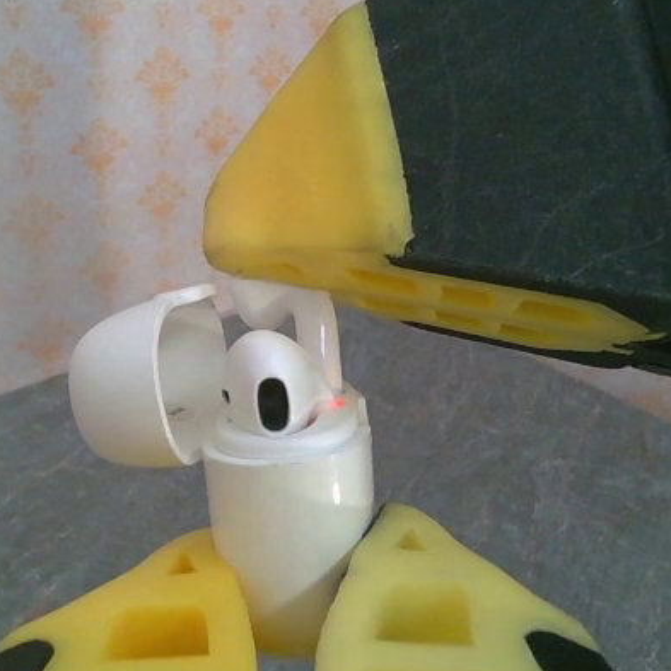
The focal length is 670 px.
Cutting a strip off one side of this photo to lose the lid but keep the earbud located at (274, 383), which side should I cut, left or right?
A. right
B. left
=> B.
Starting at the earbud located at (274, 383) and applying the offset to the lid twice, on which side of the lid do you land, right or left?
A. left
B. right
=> A.
